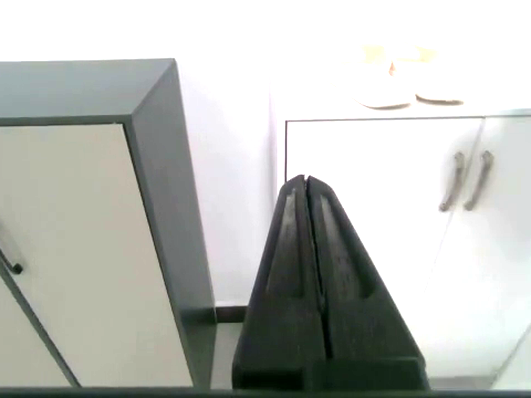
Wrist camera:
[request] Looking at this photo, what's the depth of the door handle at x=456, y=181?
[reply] about 21.1 inches
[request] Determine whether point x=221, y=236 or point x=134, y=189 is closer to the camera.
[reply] point x=134, y=189
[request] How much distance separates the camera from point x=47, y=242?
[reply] about 23.1 inches
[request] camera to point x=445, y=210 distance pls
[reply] about 22.5 inches
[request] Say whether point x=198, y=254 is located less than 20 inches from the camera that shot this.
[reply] nope
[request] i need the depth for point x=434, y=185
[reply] about 21.4 inches
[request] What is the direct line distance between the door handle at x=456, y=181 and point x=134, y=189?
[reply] about 19.0 inches
